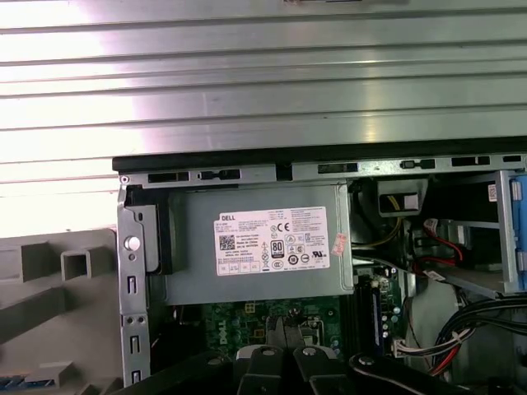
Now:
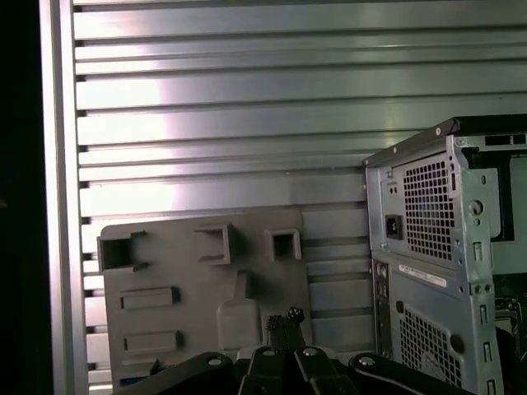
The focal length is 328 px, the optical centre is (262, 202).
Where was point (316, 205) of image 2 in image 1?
hidden
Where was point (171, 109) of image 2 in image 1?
out of view
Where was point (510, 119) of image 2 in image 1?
[171, 158]
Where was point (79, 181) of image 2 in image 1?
out of view
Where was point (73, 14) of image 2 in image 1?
out of view
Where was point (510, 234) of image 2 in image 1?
[167, 269]
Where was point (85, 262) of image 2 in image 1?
out of view
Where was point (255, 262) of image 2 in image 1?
[69, 279]
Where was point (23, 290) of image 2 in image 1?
out of view
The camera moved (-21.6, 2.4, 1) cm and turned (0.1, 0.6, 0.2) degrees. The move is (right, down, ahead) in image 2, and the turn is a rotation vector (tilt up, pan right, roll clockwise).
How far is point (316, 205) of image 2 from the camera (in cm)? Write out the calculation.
Match in image 1: hidden, so can't triangulate
Depth ≈ 36.6 cm
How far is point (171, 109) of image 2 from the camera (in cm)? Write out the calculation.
Match in image 1: out of view, so can't triangulate
Depth ≈ 36.4 cm
